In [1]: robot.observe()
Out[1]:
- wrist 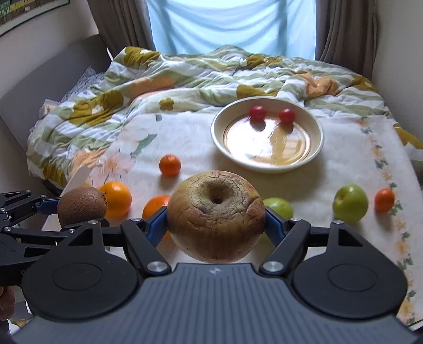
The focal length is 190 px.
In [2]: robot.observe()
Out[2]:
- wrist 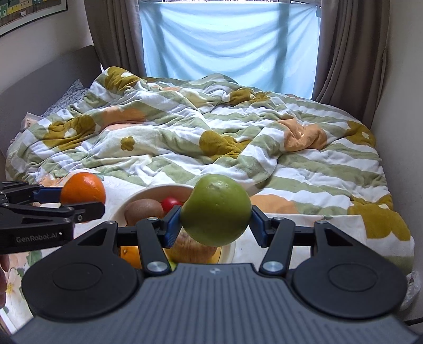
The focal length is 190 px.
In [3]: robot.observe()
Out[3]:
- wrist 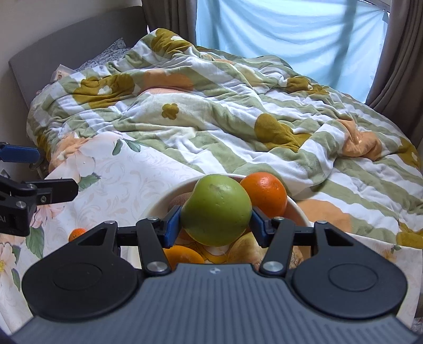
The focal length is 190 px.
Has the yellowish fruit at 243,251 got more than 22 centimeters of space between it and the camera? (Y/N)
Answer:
N
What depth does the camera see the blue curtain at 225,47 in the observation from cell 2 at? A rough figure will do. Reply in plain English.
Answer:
122 centimeters.
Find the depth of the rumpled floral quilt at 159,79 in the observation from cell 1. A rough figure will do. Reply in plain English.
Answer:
89 centimeters.
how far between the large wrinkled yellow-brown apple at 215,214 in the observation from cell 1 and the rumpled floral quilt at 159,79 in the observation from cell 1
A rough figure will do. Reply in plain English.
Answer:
Approximately 94 centimeters.
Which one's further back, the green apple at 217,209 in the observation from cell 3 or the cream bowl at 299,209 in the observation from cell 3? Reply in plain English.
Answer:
The cream bowl is farther.
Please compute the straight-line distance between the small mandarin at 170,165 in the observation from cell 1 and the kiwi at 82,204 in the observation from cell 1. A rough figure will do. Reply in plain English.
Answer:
About 17 centimeters, straight-line.
